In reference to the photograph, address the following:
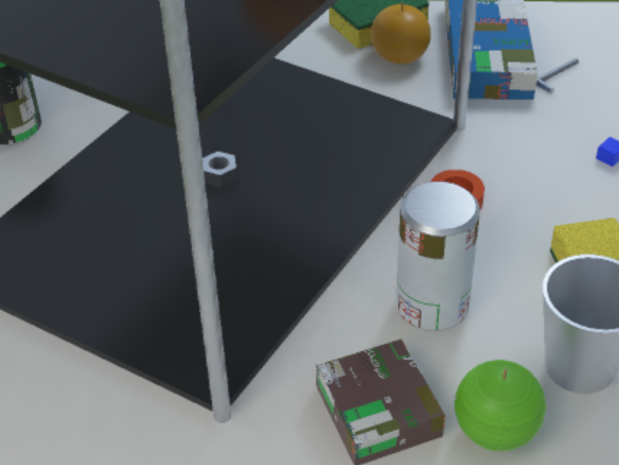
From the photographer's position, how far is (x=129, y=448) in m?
0.871

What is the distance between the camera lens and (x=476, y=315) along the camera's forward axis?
963mm

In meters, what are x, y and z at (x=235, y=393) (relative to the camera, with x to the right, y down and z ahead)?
(-0.059, 0.131, 0.898)

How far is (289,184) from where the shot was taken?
108.7 cm

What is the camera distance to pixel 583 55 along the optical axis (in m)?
1.259

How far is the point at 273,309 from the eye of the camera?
96.4 cm

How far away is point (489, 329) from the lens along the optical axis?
0.951 metres

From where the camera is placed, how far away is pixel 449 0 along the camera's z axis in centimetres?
128.2

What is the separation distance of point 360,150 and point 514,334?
0.915 ft

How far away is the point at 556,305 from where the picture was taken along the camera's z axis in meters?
0.902

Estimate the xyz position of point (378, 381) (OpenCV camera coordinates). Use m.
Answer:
(0.056, 0.120, 0.875)

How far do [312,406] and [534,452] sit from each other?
183 millimetres
